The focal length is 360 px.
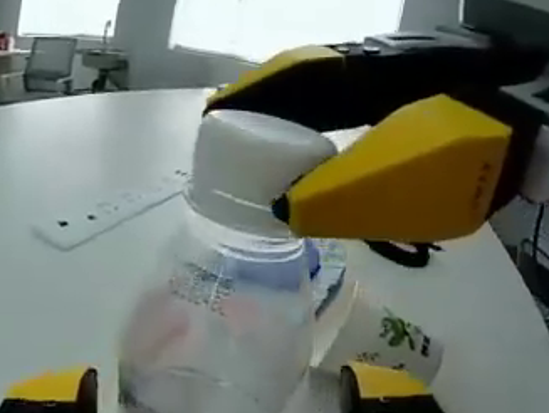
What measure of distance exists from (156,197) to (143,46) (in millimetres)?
2827

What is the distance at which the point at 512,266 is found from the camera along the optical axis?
1.823ft

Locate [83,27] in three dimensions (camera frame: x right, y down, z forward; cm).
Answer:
(-184.2, -183.2, 283.9)

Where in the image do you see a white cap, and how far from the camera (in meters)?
(250, 151), 0.067 meters

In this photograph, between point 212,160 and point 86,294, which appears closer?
point 212,160

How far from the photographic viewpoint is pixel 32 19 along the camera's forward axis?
9.712ft

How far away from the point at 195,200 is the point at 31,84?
10.364ft

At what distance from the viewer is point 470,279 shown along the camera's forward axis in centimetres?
45.6

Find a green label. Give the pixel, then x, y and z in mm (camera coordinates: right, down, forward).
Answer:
(397, 336), at (83, 84, 213)

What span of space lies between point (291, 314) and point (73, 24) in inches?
154.55

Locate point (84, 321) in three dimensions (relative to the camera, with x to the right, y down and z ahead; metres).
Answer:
(-0.132, 0.082, 0.215)

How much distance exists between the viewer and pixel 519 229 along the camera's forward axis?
7.240 ft

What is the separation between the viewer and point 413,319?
1.087 ft

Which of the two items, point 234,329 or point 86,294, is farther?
point 86,294

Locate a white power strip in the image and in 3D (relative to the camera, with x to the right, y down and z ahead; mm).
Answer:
(116, 210), at (-175, 4, 367)

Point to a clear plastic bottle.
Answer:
[217, 353]

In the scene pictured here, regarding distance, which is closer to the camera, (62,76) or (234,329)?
(234,329)

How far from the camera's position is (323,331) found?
283 millimetres

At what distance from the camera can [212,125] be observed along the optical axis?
71 mm

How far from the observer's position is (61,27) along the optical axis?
9.534ft

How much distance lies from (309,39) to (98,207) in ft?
7.85
